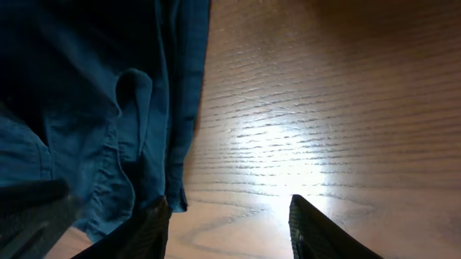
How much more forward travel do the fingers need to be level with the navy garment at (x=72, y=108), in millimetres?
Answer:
To be level with the navy garment at (x=72, y=108), the gripper must still advance 122mm.
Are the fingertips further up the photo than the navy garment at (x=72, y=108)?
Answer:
No.
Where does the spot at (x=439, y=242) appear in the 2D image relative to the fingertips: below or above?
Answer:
The spot at (x=439, y=242) appears below the fingertips in the 2D image.
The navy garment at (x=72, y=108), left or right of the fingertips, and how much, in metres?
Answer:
The TCP must translate sideways to align with the navy garment at (x=72, y=108), by 0.139m left.
